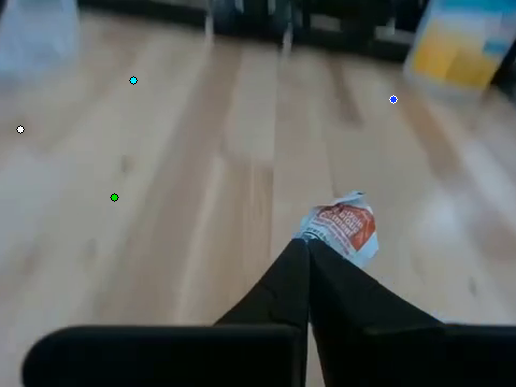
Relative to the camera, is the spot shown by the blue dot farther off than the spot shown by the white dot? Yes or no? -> yes
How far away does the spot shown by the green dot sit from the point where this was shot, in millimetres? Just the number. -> 217
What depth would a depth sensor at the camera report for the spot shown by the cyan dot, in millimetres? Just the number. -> 343
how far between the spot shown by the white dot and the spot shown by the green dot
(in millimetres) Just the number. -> 105
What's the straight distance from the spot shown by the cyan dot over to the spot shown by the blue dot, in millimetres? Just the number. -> 284
